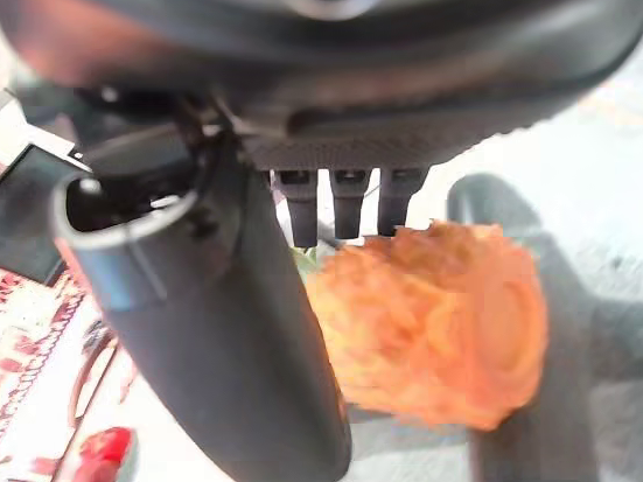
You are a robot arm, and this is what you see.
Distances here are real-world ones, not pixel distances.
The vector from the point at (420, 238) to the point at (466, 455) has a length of 11 cm.
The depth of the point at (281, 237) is 7 cm.
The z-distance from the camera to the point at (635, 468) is 12 cm.
